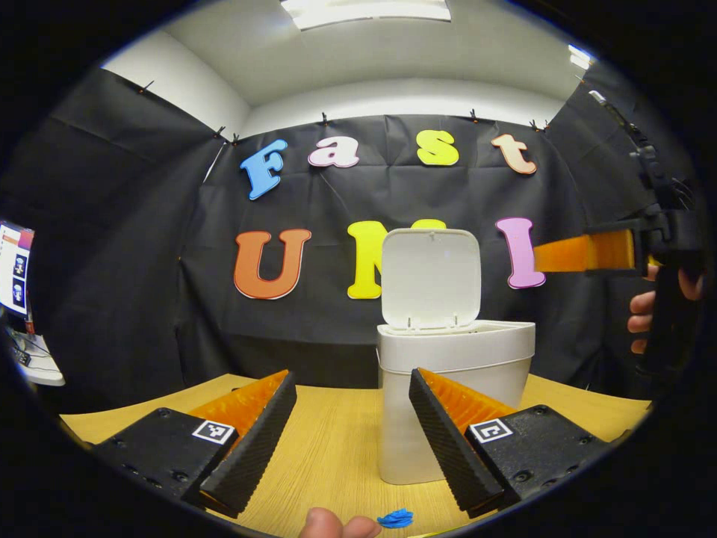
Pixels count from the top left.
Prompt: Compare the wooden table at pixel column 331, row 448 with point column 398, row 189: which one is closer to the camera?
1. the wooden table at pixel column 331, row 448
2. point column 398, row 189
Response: 1

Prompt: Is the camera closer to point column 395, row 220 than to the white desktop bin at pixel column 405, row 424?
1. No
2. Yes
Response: 1

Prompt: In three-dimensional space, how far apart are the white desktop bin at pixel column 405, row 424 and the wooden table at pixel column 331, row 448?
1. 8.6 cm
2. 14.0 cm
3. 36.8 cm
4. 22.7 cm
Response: 4

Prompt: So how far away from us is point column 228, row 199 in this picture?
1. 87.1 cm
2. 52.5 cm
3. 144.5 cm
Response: 1

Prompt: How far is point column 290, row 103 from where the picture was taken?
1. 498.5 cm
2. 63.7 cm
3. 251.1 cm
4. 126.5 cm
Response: 4

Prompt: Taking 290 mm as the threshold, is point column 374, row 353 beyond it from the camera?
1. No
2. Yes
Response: 2

